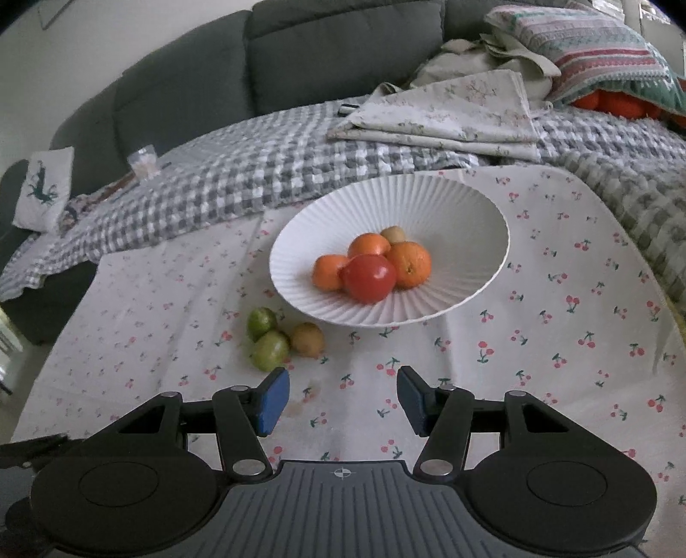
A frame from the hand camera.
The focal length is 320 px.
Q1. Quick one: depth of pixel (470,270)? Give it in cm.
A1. ~23.9 cm

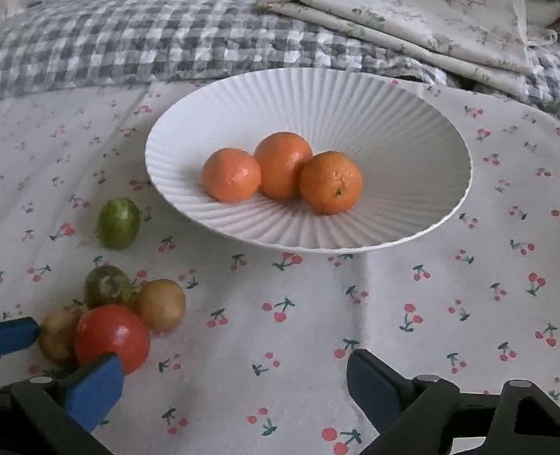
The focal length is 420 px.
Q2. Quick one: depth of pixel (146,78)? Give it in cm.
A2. ~41.4 cm

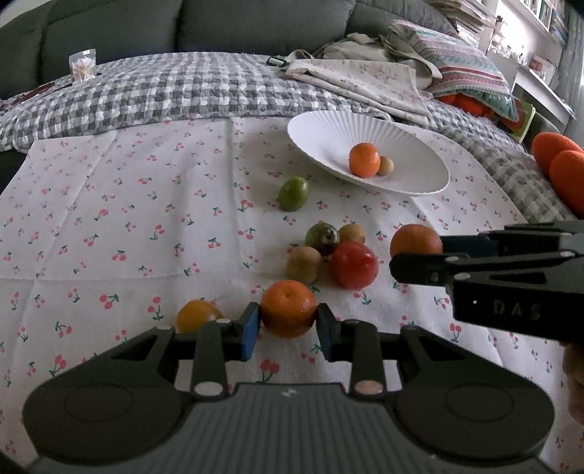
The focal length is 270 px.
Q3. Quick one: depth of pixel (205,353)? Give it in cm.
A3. ~7.8 cm

